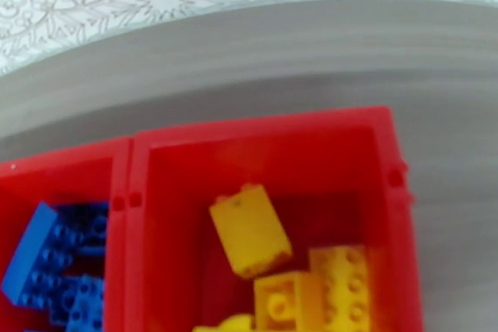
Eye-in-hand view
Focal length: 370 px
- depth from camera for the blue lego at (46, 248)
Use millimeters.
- 184 millimeters.
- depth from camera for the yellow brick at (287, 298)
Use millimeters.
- 179 millimeters.
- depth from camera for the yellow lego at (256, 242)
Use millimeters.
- 185 millimeters.
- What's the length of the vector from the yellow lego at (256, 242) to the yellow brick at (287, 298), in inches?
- 1.3 inches.
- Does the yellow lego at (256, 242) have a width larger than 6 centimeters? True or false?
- False.
